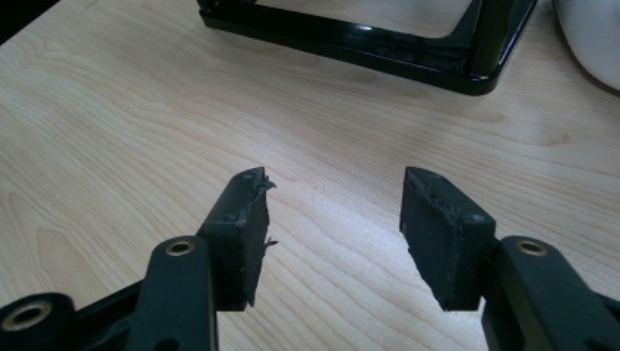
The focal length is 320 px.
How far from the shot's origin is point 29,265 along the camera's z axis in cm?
21.8

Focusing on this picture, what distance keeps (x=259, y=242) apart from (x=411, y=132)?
0.459ft

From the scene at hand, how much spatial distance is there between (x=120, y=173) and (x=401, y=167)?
204mm

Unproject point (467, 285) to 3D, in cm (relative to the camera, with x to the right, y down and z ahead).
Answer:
(3.7, 2.6, 7.4)

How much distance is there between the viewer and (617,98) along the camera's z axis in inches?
6.86

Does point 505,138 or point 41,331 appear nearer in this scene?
point 41,331

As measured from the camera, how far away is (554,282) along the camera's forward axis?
0.187 feet

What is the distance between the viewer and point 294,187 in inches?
7.73

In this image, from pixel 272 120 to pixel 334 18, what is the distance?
113mm

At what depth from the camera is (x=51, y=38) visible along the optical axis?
38.1 centimetres

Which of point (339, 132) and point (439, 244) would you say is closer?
point (439, 244)

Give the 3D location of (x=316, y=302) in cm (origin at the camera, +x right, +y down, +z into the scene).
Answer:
(0.4, 6.4, 16.0)

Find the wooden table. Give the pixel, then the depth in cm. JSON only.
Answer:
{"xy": [110, 110], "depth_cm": 28.2}

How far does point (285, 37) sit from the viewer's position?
0.26m

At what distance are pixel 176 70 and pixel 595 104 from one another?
306mm

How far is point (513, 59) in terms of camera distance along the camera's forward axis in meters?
0.20

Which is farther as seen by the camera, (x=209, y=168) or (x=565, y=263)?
(x=209, y=168)

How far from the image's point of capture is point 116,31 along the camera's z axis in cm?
35.1
